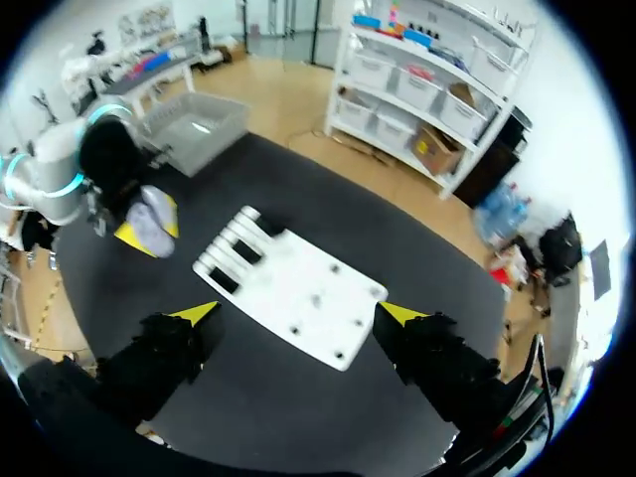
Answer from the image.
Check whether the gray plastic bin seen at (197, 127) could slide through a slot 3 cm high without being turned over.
Nope
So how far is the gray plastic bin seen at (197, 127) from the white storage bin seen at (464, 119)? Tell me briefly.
Close to 141.6 cm.
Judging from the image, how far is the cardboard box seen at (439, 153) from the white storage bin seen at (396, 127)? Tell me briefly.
It's about 36.8 cm.
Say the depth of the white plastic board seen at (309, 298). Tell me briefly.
31.9 cm or so.
